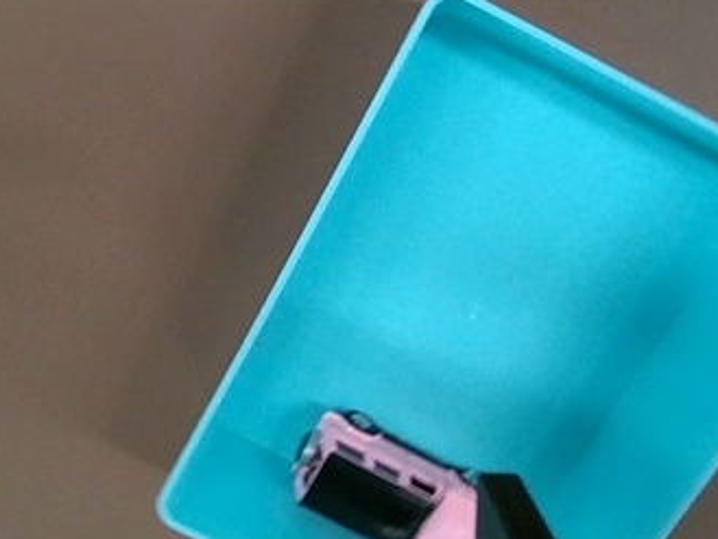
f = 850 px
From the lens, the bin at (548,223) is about 51 cm away.
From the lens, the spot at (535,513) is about 14 cm away.
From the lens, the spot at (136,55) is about 48 cm away.
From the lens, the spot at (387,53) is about 48 cm away.
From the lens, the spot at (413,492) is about 51 cm away.
